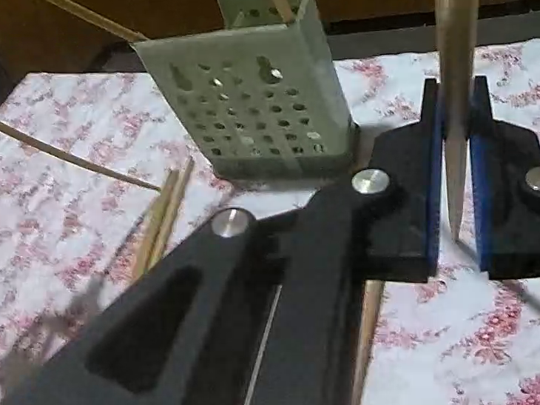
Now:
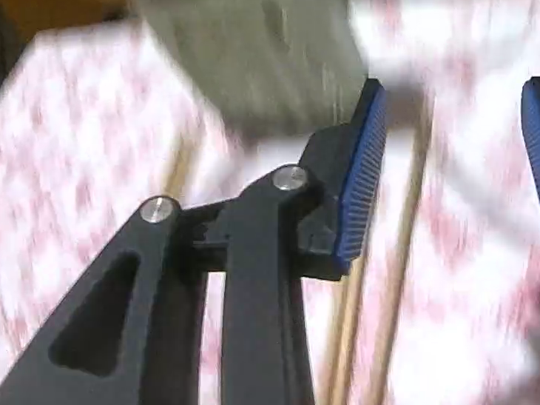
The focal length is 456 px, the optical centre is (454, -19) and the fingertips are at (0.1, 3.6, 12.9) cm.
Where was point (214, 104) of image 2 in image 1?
[204, 146]
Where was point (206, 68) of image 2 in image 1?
[200, 112]
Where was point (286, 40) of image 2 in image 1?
[276, 94]
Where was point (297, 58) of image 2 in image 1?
[285, 111]
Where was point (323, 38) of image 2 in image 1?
[312, 92]
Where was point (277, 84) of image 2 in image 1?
[266, 133]
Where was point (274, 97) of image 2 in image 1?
[262, 145]
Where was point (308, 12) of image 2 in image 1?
[298, 69]
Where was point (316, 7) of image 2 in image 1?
[306, 65]
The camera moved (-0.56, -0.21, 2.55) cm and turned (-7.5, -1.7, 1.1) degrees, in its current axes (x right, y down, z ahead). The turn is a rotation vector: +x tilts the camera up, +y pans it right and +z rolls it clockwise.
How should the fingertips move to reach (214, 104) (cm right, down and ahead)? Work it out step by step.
In image 1: (204, 146)
Lens distortion: too large to triangulate
Depth by eye ≈ 29.3 cm
Right of the camera ≈ -17.7 cm
Down from the camera ≈ 9.0 cm
Offset = (right, down, depth) − fingertips = (-17.7, 9.0, 29.3) − (0.1, 3.6, 12.9) = (-17.8, 5.4, 16.4) cm
Would the fingertips close on that exact spot? no
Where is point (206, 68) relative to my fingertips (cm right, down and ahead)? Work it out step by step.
In image 1: (200, 112)
Lens distortion: too large to triangulate
Depth by eye ≈ 26.8 cm
Right of the camera ≈ -16.5 cm
Down from the camera ≈ 5.8 cm
Offset = (right, down, depth) − fingertips = (-16.5, 5.8, 26.8) − (0.1, 3.6, 12.9) = (-16.6, 2.2, 13.9) cm
Would the fingertips close on that exact spot? no
